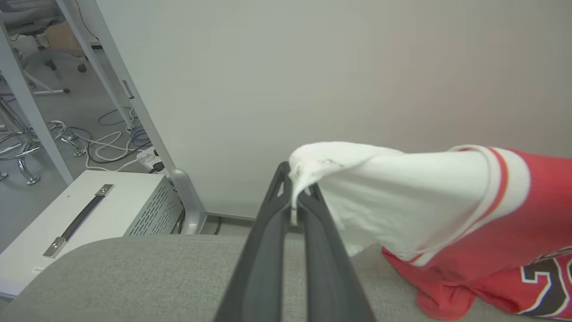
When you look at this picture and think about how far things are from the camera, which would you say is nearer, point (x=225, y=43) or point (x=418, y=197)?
Pretty sure it's point (x=418, y=197).

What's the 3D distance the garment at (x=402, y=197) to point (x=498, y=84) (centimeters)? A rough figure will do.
approx 28 centimeters

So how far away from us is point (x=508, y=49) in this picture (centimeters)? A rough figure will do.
It's about 24 centimeters away.

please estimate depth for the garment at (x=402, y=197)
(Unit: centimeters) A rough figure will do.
The camera is 11 centimeters from the garment at (x=402, y=197).

